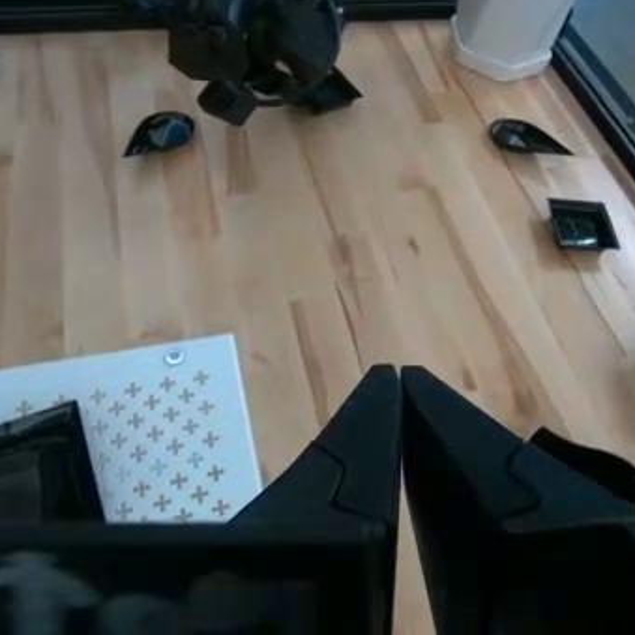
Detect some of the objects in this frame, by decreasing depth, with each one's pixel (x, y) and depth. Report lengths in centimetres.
black plastic scoop: [508, 133], 67.3 cm
small black square dish: [583, 225], 59.9 cm

